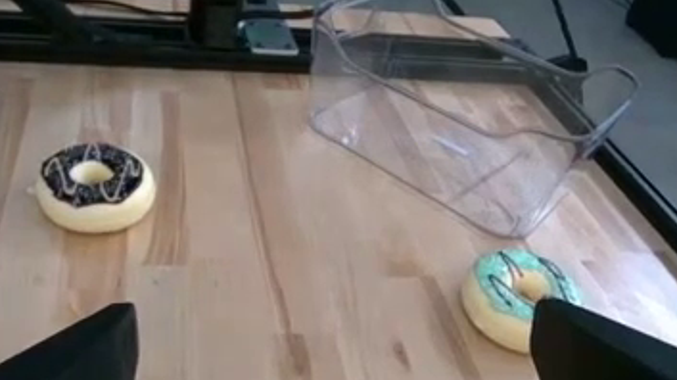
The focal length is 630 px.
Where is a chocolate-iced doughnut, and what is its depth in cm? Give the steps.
Position in the image: (96, 179)
Endpoints: (37, 187), (154, 187)
Size in the image = 154 − 37 = 117 px
Physical size ≈ 8.0 cm
Distance = focal length × physical size / size in the image = 630 × 8.0 / 117 = 43.1 cm
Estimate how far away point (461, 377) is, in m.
0.397
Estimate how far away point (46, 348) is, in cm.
8.5
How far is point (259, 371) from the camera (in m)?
0.377
